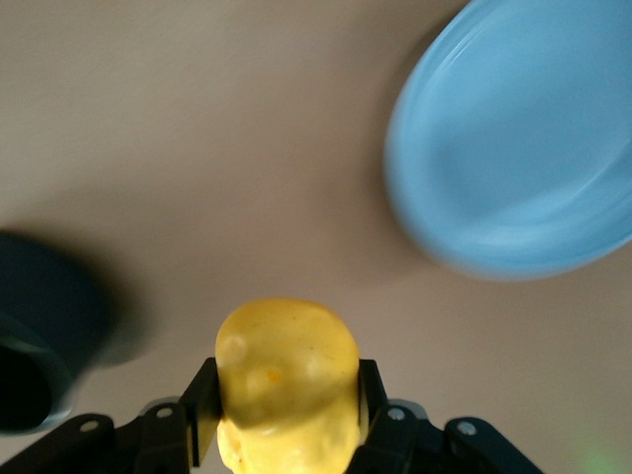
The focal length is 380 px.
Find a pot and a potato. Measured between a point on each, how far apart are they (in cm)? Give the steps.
Pot: pixel (39, 347), depth ~ 28.4 cm
Potato: pixel (286, 370), depth ~ 13.2 cm
Gap across the image ~ 20.2 cm
Depth gap = 28.4 - 13.2 = 15.2 cm
Total distance = sqrt(gap across the image**2 + depth gap**2) = sqrt(20.2**2 + 15.2**2) = 25.3 cm
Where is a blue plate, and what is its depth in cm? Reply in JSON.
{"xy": [522, 148], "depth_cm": 24.7}
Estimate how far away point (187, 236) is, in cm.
30.6
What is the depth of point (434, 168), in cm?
25.6
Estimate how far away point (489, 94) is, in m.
0.233
